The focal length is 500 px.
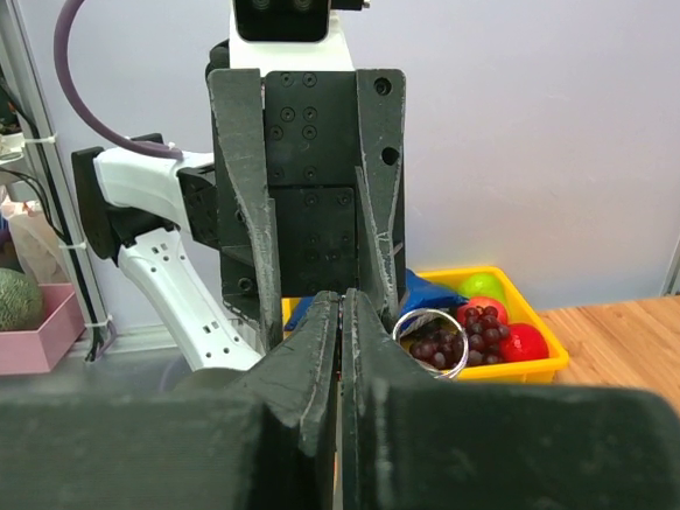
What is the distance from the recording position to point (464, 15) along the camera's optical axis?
26.29 inches

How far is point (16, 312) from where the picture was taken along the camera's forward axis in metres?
0.73

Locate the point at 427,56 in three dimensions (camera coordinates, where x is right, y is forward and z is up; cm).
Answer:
(12.2, 68.8, 27.6)

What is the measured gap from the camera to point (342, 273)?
0.23m

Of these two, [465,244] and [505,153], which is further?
[465,244]

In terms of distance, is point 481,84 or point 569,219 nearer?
point 481,84

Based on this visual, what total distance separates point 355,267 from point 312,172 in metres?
0.05

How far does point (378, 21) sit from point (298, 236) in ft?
1.75

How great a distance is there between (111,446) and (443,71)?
738mm

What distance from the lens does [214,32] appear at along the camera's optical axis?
0.63 m

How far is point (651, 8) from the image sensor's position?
0.69m

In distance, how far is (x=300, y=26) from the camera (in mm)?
219

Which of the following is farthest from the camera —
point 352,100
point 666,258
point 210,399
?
point 666,258

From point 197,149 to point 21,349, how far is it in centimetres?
37.8

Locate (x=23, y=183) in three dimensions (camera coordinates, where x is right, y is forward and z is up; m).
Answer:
(-0.425, 0.666, 0.096)

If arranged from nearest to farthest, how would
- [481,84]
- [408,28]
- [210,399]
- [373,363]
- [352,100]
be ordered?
[210,399] → [373,363] → [352,100] → [408,28] → [481,84]

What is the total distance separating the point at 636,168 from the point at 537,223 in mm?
179

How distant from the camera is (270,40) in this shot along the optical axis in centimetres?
22.6

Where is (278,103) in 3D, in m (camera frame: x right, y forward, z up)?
(-0.026, 0.212, 0.065)

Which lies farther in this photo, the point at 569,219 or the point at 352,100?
the point at 569,219

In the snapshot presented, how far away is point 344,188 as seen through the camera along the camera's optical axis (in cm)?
22.1

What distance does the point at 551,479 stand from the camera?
3.1cm

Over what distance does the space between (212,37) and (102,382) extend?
0.51 m
